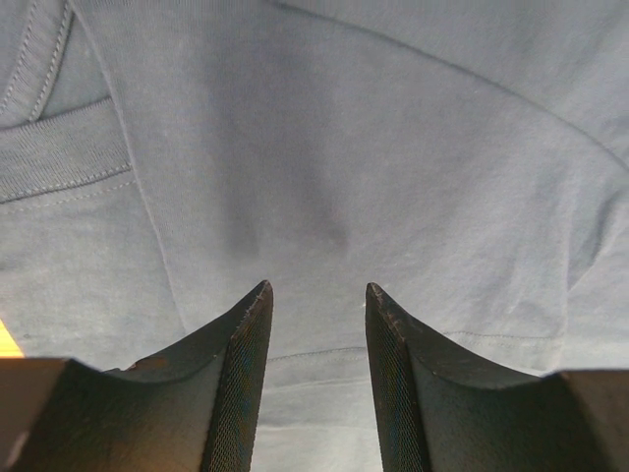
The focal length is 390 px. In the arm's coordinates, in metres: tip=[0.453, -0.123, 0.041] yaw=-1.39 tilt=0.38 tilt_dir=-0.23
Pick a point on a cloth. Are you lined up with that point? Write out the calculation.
Cloth: pixel (428, 149)
Spot straight below the gripper: (309, 254)
Gap right in the picture ≈ 0.048 m
Gap up in the picture ≈ 0.047 m
Picture right, in the arm's axes = (cos(yaw), sin(yaw)) = (cos(-1.39), sin(-1.39)) = (0.180, -0.984)
Picture up, in the arm's axes = (-sin(yaw), cos(yaw)) = (0.984, 0.180)
Move = gap right × picture right + gap up × picture up = 0.048 × (0.180, -0.984) + 0.047 × (0.984, 0.180) = (0.055, -0.039) m
Target = tip + move = (0.453, -0.123) + (0.055, -0.039) = (0.508, -0.162) m
Distance to move = √(0.055² + (-0.039)²) = 0.067 m
Lined up (within 0.02 m)? 0.067 ≥ 0.02, so no
